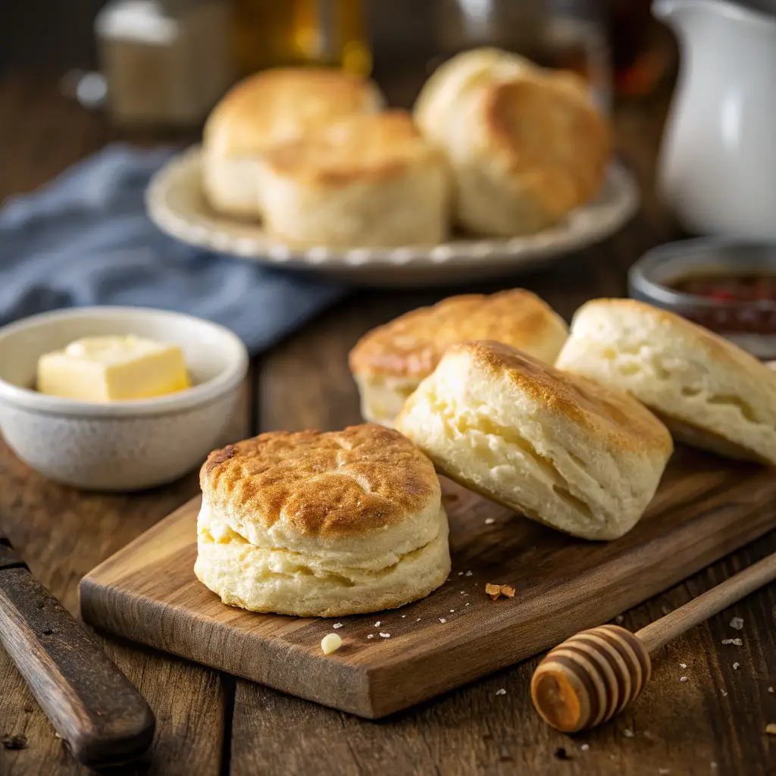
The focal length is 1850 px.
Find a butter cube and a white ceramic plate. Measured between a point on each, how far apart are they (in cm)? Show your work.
Butter cube: at (114, 369), depth: about 58.3 cm
White ceramic plate: at (379, 262), depth: about 72.5 cm
Difference across the image: about 9.4 cm
Depth difference = 72.5 - 58.3 = 14.2 cm
Straight-line distance = sqrt(difference across the image^2 + depth difference^2) = sqrt(9.4^2 + 14.2^2) = 17.0 cm
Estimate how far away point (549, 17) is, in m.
1.004
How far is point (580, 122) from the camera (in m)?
0.788
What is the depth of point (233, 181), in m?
0.796
